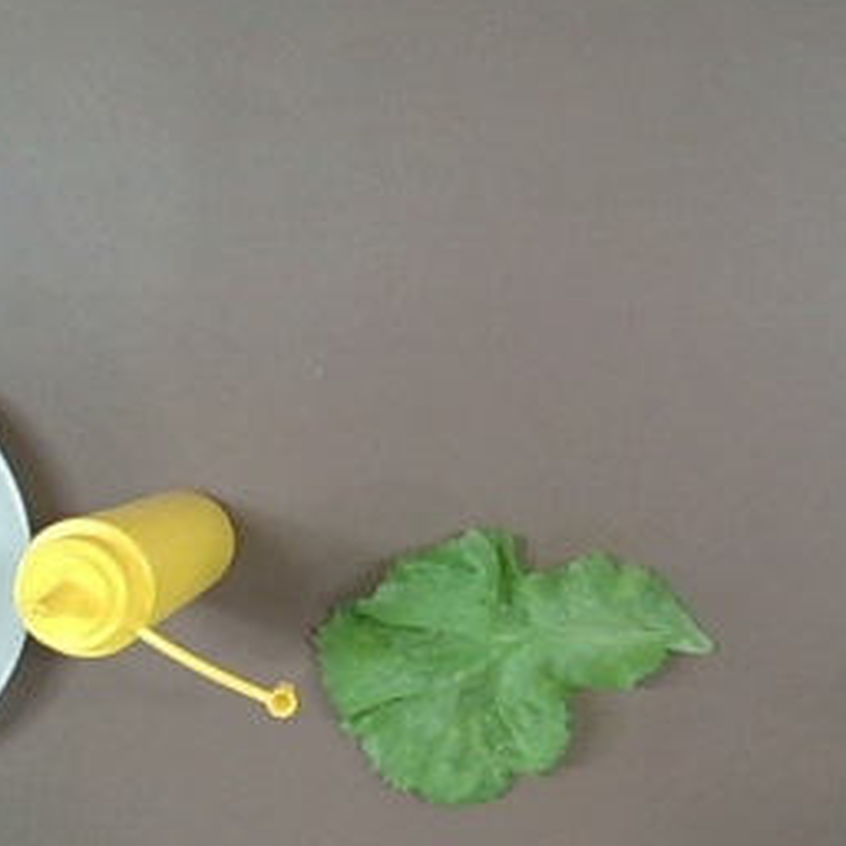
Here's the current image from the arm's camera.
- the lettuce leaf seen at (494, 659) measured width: 14.1 cm
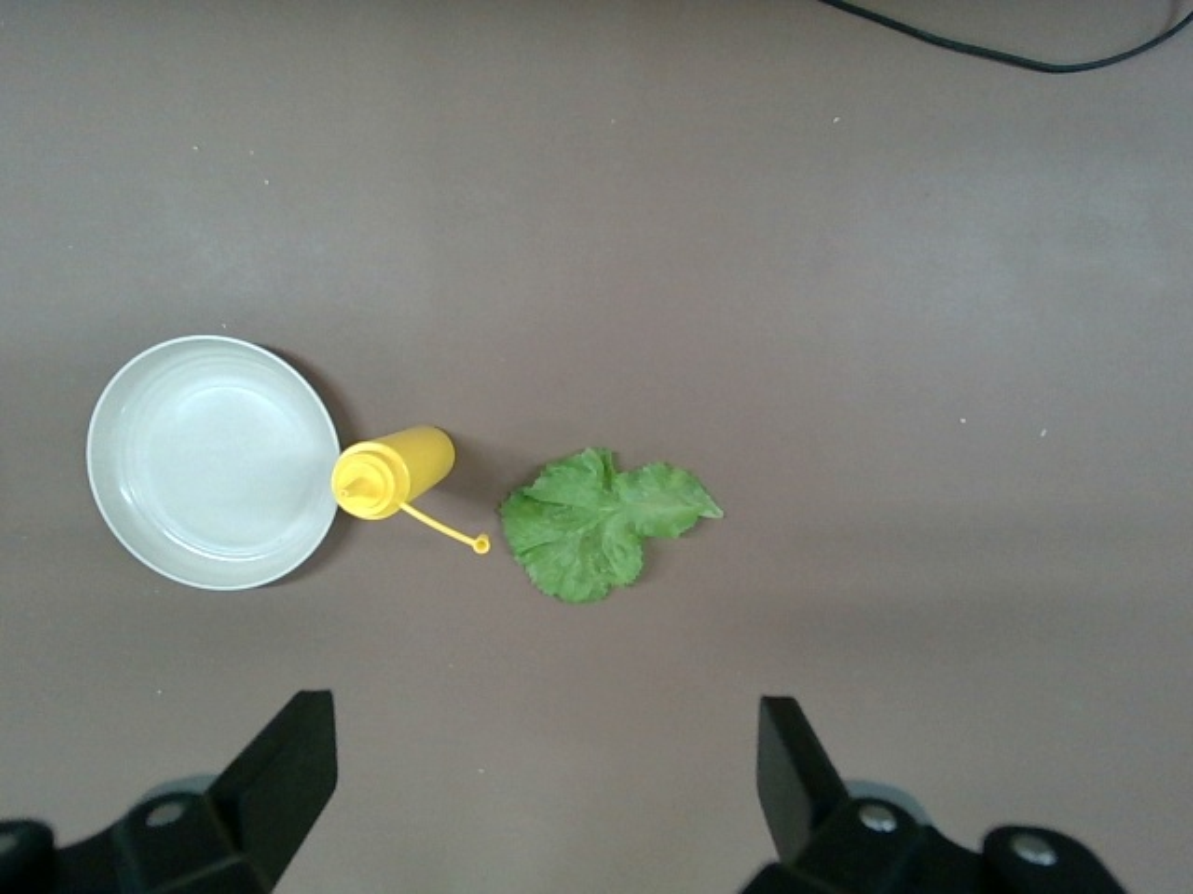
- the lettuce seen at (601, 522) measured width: 14.1 cm
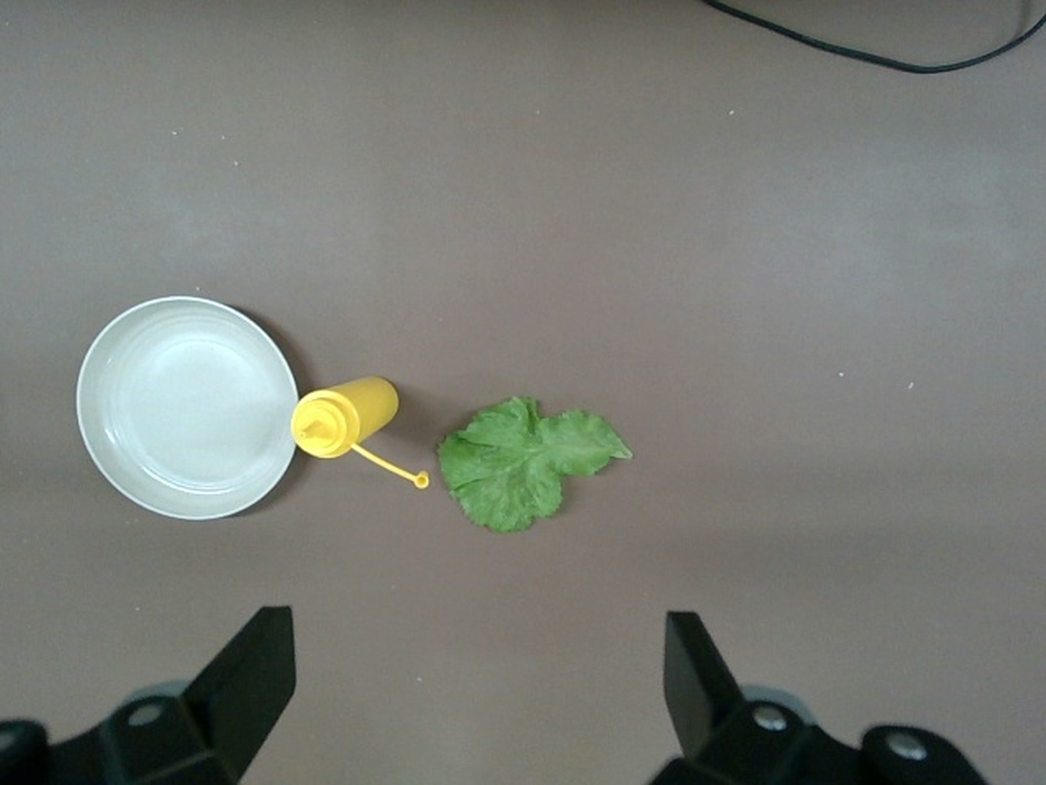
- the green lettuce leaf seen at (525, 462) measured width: 14.0 cm
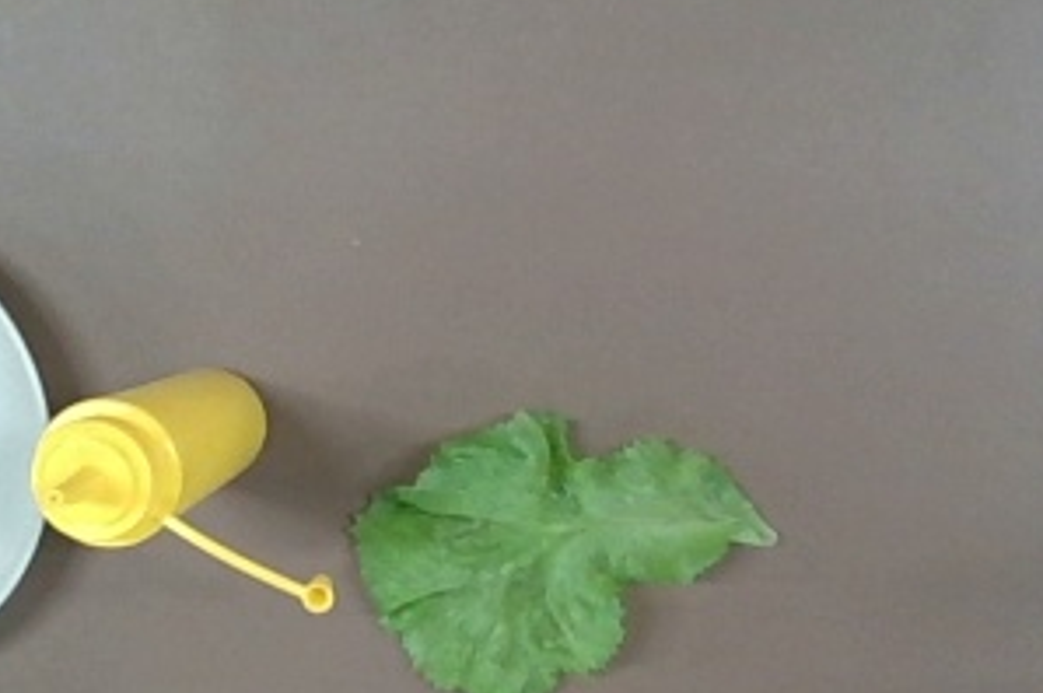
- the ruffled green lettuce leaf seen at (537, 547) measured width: 14.1 cm
